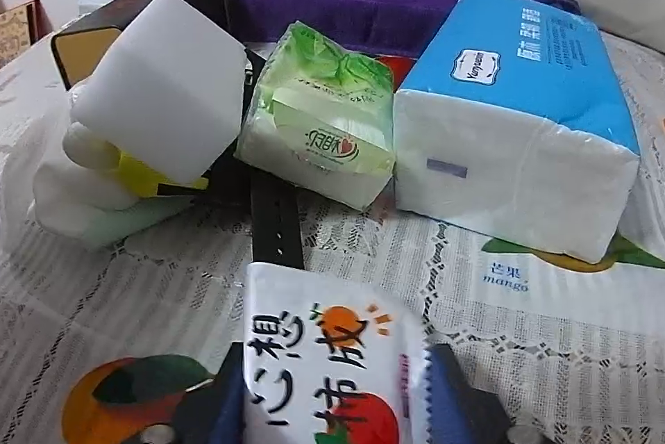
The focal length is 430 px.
Hey, how wide's the small green tissue packet at (318, 124)? No need to be exact.
=> I'd put it at 5 cm.
Estimate the distance that separates the blue tissue pack at (514, 137) and the small green tissue packet at (318, 124). No need to be exact.
=> It's about 7 cm.
How far does the small green tissue packet at (318, 124) lie from the point of view of this shot? No need to be exact.
=> 14 cm from the camera.
